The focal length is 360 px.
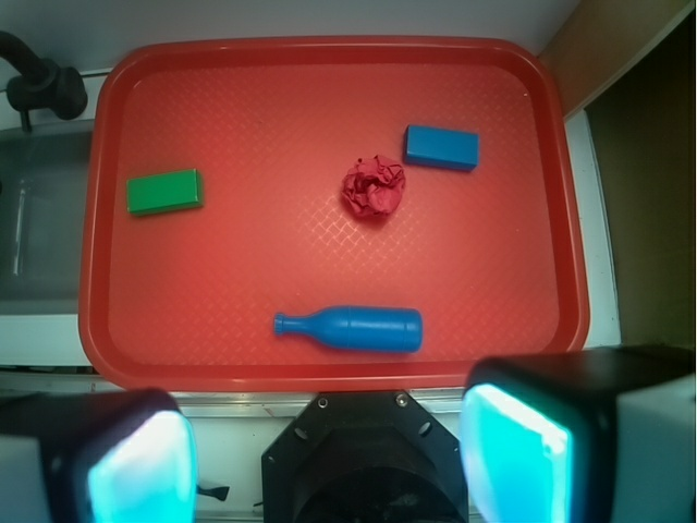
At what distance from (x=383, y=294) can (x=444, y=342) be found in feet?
0.205

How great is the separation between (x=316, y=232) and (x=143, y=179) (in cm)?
15.1

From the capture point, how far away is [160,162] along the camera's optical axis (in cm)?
30.6

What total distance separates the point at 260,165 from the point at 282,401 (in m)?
0.195

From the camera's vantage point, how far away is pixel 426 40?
310 millimetres

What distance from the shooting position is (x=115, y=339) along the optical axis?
0.288m

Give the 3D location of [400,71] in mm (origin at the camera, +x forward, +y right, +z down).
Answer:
(315, 62, -175)

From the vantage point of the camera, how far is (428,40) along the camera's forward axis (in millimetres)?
310

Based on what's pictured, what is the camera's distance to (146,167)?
306mm

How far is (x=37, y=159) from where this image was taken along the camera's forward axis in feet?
1.022

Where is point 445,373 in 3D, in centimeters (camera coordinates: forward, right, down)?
(27.4, 8.8, 8.2)

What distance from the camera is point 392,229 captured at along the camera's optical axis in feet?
0.981

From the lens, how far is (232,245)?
0.298 meters

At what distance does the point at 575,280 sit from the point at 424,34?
251 mm

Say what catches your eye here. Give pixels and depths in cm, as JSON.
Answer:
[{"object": "red tray", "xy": [328, 376], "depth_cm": 27.2}]
